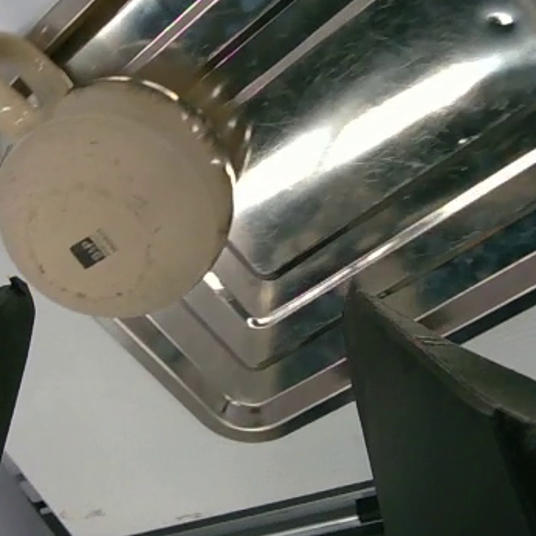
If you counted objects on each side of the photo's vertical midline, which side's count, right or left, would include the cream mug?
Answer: left
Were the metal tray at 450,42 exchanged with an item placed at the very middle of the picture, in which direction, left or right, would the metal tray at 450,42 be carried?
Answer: left
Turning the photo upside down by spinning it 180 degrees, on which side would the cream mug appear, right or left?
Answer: right
